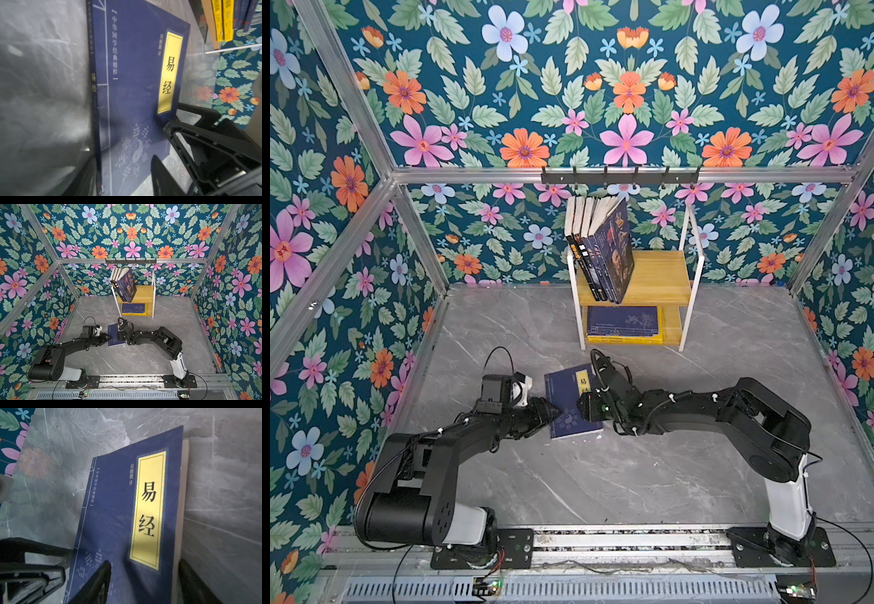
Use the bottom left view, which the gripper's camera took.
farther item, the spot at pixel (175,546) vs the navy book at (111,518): navy book at (111,518)
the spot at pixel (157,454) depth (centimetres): 8.7
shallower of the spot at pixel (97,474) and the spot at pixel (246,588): spot at pixel (246,588)
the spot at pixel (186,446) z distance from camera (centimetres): 7.5
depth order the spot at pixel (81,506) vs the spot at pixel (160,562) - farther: spot at pixel (81,506)
